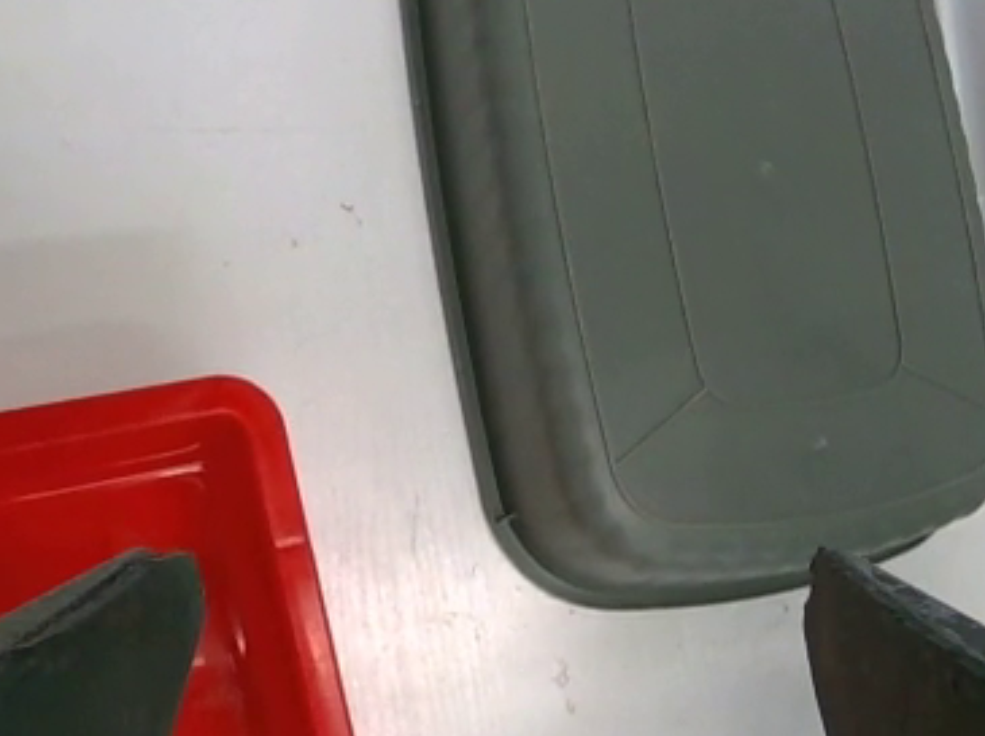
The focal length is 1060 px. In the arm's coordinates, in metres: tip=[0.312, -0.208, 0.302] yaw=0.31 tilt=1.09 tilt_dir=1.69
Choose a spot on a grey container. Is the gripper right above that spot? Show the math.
Grey container: pixel (711, 230)
Going straight down, the gripper lands at: (272, 607)
Error right in the image ≈ 0.168 m
Error up in the image ≈ 0.154 m
Image right, in the arm's axes = (cos(yaw), sin(yaw)) = (cos(0.31), sin(0.31)) = (0.952, 0.305)
Image up, in the arm's axes = (-sin(yaw), cos(yaw)) = (-0.305, 0.952)
Move = error right · image right + error up · image up = 0.168 · (0.952, 0.305) + 0.154 · (-0.305, 0.952) = (0.113, 0.198) m
Goal = tip + move = (0.312, -0.208) + (0.113, 0.198) = (0.425, -0.010) m
Length of the move = √(0.113² + 0.198²) = 0.228 m
Lined up (within 0.02 m)? 0.228 ≥ 0.02, so no
